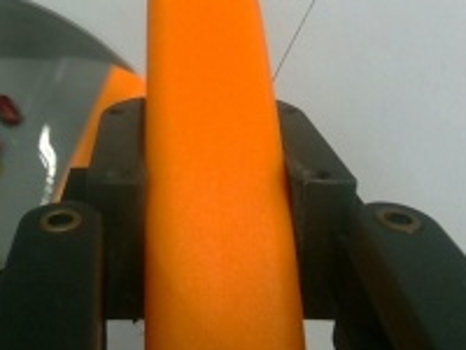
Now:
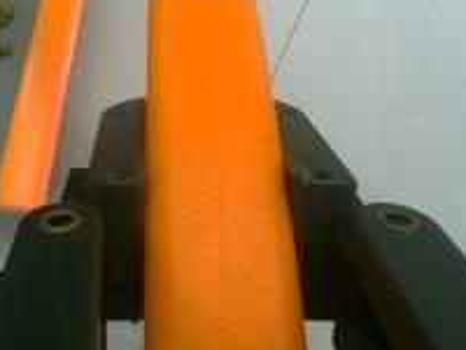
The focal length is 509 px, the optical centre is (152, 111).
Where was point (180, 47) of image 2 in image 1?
moved
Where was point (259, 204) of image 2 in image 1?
moved
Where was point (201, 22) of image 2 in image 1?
moved
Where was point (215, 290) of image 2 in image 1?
moved
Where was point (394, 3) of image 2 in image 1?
out of view
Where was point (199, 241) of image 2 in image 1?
moved
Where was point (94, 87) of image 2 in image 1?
hidden
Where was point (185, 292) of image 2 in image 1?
moved
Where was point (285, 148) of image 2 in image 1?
on the gripper
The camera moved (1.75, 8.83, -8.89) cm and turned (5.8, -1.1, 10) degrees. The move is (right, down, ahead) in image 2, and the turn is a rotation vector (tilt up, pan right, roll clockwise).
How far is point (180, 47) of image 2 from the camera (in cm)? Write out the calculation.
Same point in image 1: it moved, so can't triangulate
Depth ≈ 9.7 cm
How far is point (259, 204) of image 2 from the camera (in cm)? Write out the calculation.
Same point in image 1: it moved, so can't triangulate
Depth ≈ 7.9 cm
